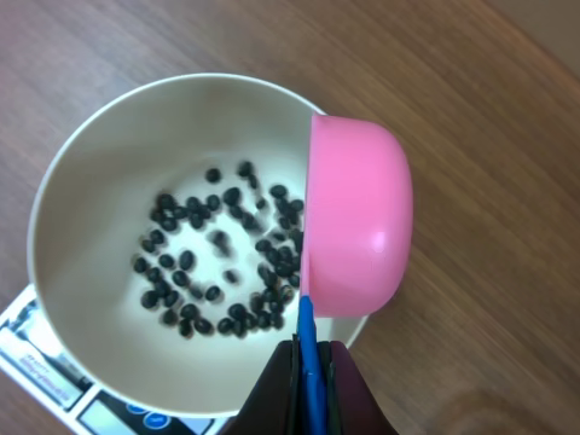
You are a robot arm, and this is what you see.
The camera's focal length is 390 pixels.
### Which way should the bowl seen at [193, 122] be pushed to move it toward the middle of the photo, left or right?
right

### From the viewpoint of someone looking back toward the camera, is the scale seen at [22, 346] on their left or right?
right

